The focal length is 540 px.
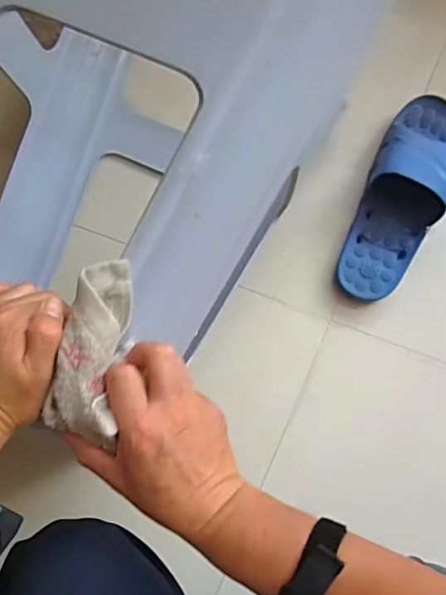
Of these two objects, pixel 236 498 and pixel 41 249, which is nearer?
pixel 236 498

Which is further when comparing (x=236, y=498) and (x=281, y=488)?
(x=281, y=488)

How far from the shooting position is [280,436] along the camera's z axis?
74.2 centimetres

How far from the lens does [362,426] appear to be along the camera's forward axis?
754 millimetres

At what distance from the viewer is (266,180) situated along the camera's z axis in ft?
1.597

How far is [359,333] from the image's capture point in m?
0.758

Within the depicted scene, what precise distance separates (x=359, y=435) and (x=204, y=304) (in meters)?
0.382

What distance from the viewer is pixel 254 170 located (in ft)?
1.563

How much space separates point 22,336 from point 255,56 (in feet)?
0.908

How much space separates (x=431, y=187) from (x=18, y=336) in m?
0.547

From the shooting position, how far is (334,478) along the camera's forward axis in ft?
2.445

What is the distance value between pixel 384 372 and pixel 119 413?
0.472 m

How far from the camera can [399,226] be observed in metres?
0.754

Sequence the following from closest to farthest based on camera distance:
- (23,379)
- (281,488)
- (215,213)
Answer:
1. (23,379)
2. (215,213)
3. (281,488)

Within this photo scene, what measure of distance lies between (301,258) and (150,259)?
405 mm

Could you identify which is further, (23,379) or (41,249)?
(41,249)

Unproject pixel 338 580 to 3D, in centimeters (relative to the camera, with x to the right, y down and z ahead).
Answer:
(7.3, 18.1, 33.5)

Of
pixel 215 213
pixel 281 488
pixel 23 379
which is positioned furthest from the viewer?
pixel 281 488

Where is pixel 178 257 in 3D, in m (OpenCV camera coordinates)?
(-0.039, -0.031, 0.456)

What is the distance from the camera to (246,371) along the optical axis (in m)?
0.734

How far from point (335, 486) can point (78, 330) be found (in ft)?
1.634

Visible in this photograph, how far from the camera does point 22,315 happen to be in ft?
1.325

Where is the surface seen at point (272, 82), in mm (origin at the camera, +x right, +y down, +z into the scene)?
(34, -164, 463)
